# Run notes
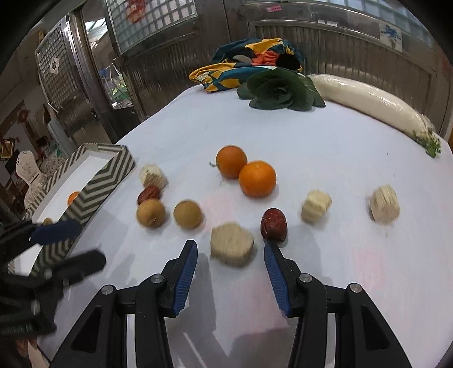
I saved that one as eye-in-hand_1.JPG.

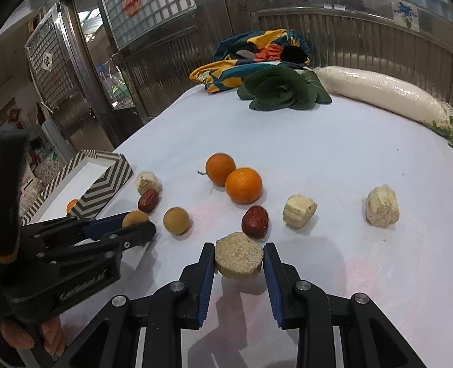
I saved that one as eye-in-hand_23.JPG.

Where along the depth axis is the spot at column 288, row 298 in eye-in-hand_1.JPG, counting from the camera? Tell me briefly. Somewhere near 0.065 m.
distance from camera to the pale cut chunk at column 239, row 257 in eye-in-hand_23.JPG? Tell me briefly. 0.108 m or so.
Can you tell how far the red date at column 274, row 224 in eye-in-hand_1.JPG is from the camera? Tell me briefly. 0.122 m or so.
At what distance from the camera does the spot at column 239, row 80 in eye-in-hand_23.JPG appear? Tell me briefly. Roughly 0.434 m from the viewpoint.
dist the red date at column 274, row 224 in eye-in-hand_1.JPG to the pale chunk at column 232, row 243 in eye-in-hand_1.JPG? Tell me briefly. About 0.033 m, straight-line.
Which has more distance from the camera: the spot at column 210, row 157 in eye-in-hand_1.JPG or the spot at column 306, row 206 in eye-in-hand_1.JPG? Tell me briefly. The spot at column 210, row 157 in eye-in-hand_1.JPG is farther.
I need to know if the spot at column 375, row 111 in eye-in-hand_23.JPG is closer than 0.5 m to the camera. yes
